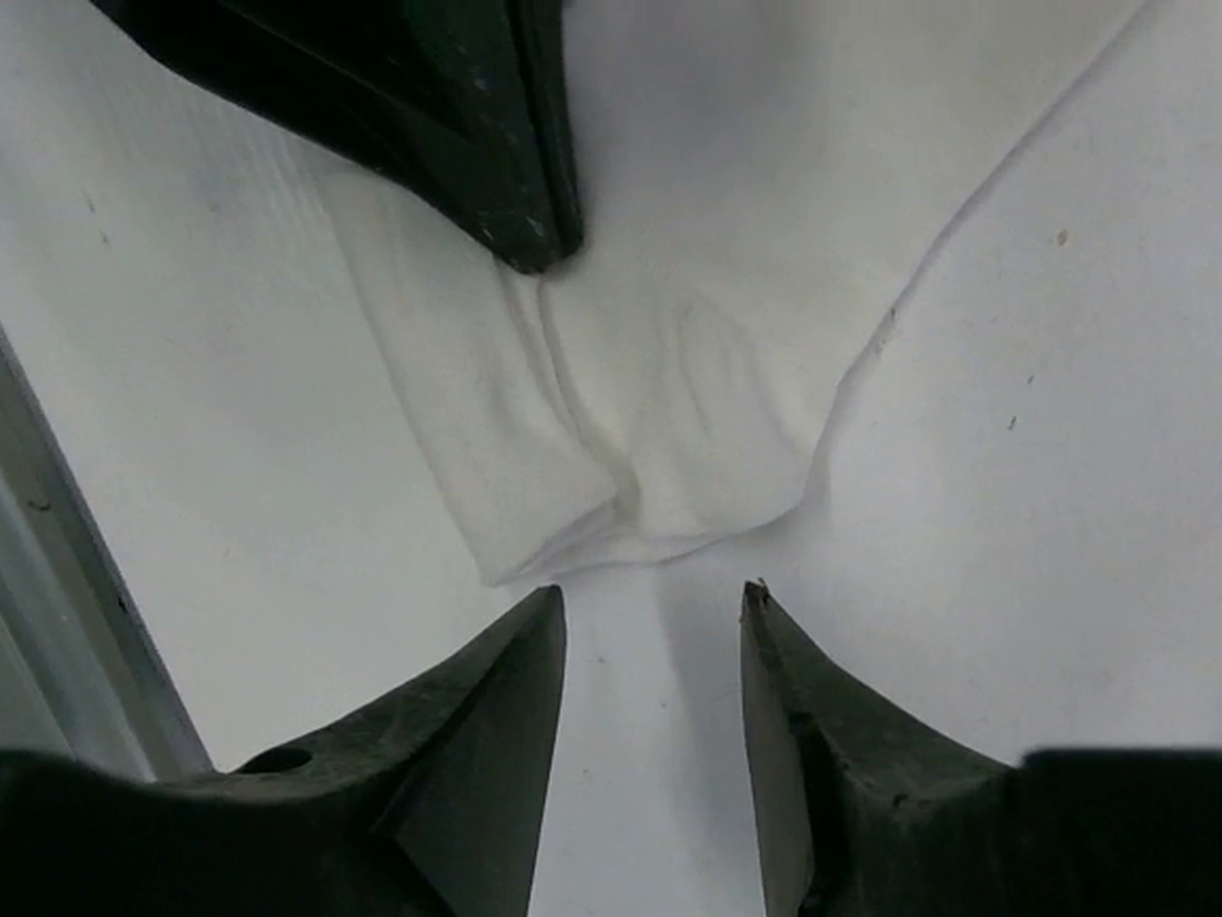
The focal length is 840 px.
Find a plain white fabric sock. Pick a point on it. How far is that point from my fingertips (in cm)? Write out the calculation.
Where the fingertips would meet: pixel (649, 609), depth: about 14.9 cm
Plain white fabric sock: pixel (626, 404), depth: about 18.8 cm
Ahead = object depth - fingertip depth = 18.8 - 14.9 = 3.9 cm
Right of the fingertips: about -0.6 cm
Down from the fingertips: about -4.1 cm
Distance = sqrt(ahead^2 + right^2 + down^2) = sqrt(3.9^2 + (-0.6)^2 + (-4.1)^2) = 5.7 cm
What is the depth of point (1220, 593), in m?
0.190
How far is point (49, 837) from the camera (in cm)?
3.6
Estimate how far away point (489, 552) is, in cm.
16.4
